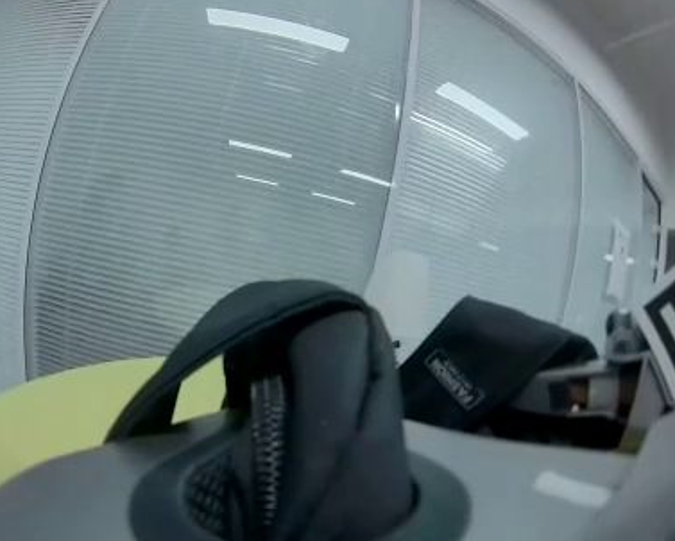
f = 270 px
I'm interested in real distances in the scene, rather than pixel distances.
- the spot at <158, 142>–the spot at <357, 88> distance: 0.640 m
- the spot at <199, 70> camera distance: 0.628 m
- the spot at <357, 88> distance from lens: 0.790 m
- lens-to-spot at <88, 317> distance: 0.580 m
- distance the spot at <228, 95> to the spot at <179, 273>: 0.545 m
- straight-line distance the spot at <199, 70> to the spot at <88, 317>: 0.828 m
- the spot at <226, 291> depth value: 0.713 m
